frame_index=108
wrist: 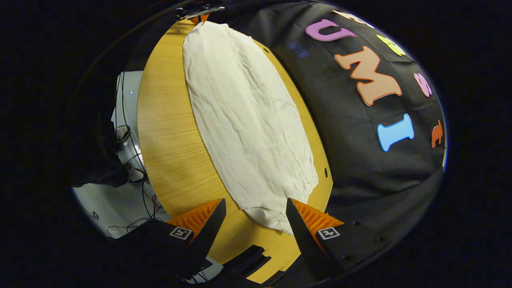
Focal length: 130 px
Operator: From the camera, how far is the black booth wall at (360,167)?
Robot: I'd estimate 55.8 centimeters.
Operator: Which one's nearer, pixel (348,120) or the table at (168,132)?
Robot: The table at (168,132) is closest.
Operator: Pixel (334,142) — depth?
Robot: Its depth is about 65.0 centimeters.
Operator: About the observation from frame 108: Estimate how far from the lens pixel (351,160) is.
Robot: The depth is 59.1 centimeters.
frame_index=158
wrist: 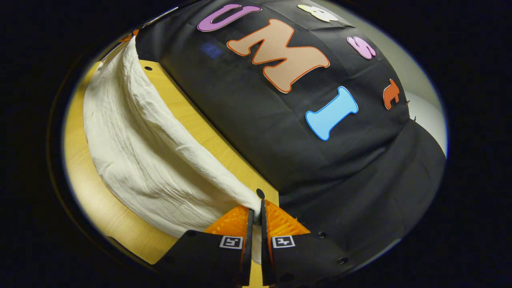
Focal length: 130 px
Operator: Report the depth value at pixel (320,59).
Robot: Maybe 38.3 centimeters.
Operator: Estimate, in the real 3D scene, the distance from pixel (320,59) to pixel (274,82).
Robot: I get 26.7 centimeters.
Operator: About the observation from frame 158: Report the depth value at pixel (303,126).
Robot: About 51.9 centimeters from the camera.
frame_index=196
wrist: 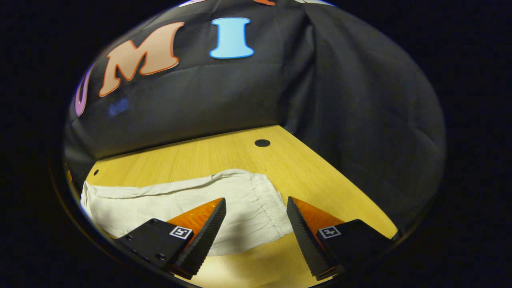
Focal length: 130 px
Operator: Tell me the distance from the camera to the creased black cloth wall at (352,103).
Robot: I'd estimate 41.8 centimeters.
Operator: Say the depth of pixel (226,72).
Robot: Its depth is about 38.3 centimeters.
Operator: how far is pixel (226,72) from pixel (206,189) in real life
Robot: 43.6 centimeters
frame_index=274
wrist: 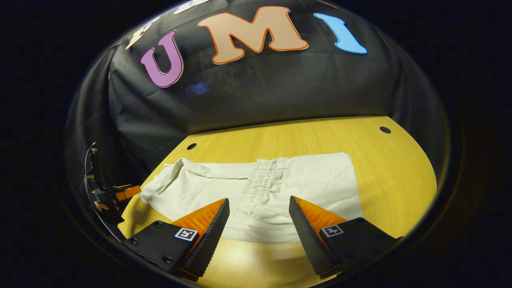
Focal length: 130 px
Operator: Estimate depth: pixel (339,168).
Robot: It's roughly 23.5 centimeters from the lens.
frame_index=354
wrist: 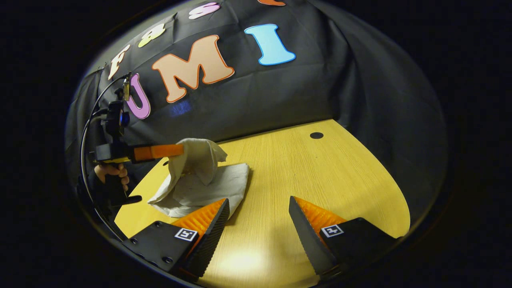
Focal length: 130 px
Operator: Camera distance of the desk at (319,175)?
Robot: Maybe 30.7 centimeters.
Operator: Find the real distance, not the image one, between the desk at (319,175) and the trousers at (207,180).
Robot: Roughly 32.3 centimeters in a straight line.
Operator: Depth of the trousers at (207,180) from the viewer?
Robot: Somewhere near 35.4 centimeters.
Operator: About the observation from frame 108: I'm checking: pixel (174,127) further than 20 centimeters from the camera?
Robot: no
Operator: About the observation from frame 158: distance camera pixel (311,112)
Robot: About 49.7 centimeters from the camera.
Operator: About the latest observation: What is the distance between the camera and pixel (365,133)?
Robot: I'd say 51.4 centimeters.
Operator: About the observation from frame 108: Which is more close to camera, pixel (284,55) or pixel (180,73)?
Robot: Pixel (180,73) sits closer.
